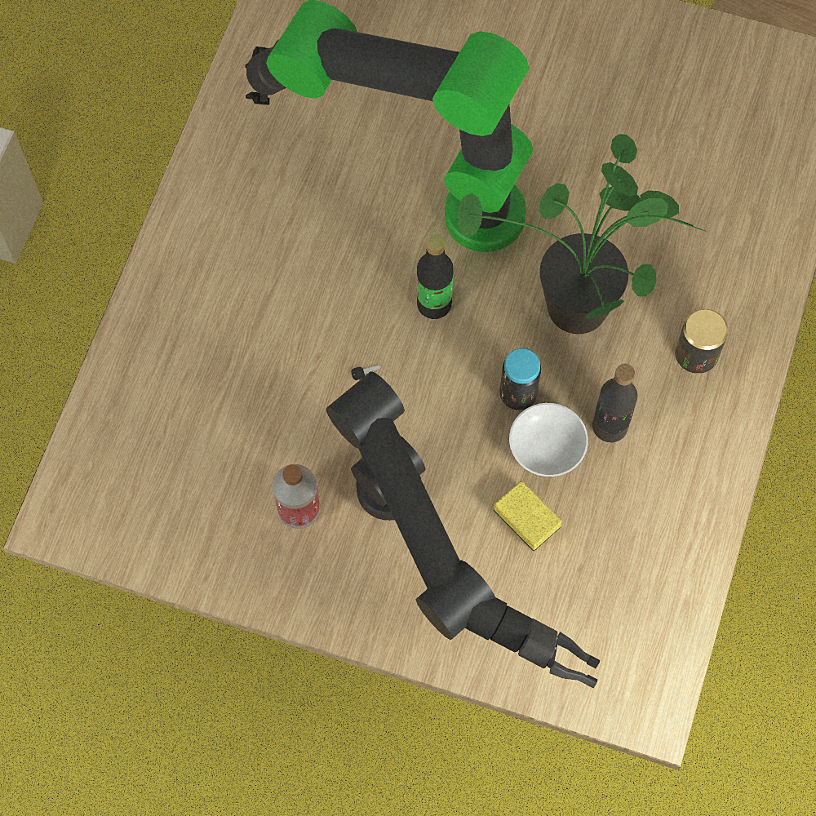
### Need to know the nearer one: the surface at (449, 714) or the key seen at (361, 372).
The key seen at (361, 372).

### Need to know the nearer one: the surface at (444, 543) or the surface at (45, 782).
The surface at (444, 543).

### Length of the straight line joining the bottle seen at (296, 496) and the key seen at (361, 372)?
1 foot.

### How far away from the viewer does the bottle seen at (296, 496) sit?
9 feet.

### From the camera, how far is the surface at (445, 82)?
9 feet.

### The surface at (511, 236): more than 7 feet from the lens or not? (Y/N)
Y.

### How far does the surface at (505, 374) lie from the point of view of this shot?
10 feet.

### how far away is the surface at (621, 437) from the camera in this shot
10 feet.

